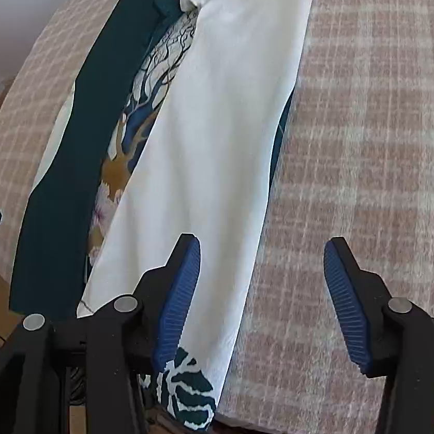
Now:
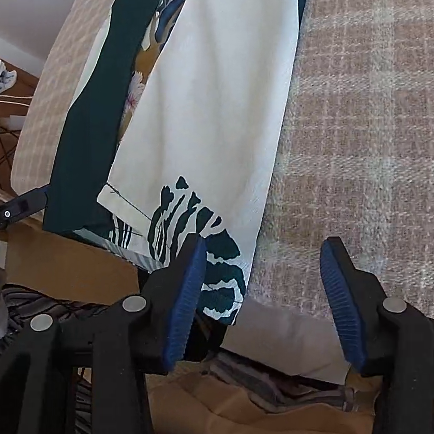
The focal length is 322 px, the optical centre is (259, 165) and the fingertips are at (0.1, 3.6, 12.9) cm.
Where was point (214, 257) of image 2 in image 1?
[192, 389]
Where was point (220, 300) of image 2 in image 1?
[197, 417]
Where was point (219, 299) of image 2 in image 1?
[196, 416]
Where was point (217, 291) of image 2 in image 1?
[195, 411]
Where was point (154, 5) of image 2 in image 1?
[121, 104]
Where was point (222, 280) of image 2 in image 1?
[198, 405]
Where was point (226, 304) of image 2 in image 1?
[202, 419]
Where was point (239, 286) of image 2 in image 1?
[212, 408]
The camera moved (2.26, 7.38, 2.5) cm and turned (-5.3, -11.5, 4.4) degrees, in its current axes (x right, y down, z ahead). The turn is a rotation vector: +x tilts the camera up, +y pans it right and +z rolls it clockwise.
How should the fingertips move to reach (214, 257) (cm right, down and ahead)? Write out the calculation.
Match in image 1: (192, 389)
Lens distortion: too large to triangulate
Depth by eye: about 14.4 cm
Right of the camera: about -2.1 cm
Down from the camera: about 4.3 cm
Offset = (right, down, depth) - fingertips = (-2.1, 4.3, 14.4) - (0.1, 3.6, 12.9) = (-2.2, 0.7, 1.5) cm
Between the fingers? maybe
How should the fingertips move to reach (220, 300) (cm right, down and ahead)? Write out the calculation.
Match in image 1: (197, 417)
Lens distortion: too large to triangulate
Depth by eye: about 13.5 cm
Right of the camera: about -1.7 cm
Down from the camera: about 6.1 cm
Offset = (right, down, depth) - fingertips = (-1.7, 6.1, 13.5) - (0.1, 3.6, 12.9) = (-1.8, 2.5, 0.6) cm
Between the fingers? no
